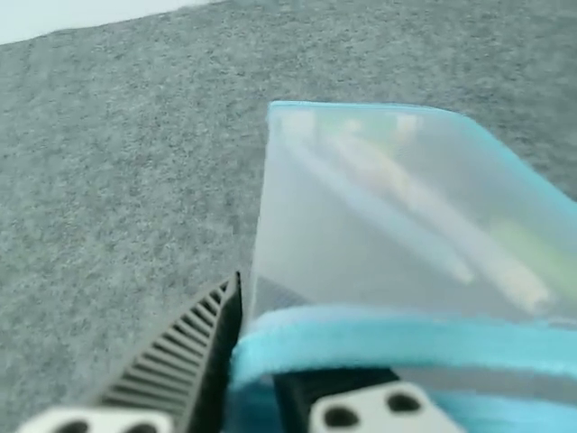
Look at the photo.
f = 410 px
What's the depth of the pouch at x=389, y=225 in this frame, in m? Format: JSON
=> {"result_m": 0.218}
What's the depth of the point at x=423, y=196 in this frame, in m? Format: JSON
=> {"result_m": 0.226}
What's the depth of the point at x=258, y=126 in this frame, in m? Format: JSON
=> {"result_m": 0.278}
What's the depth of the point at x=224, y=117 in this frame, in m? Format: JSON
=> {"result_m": 0.286}
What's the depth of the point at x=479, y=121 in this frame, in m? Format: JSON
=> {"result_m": 0.270}
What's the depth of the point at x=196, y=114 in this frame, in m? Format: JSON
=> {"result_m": 0.290}
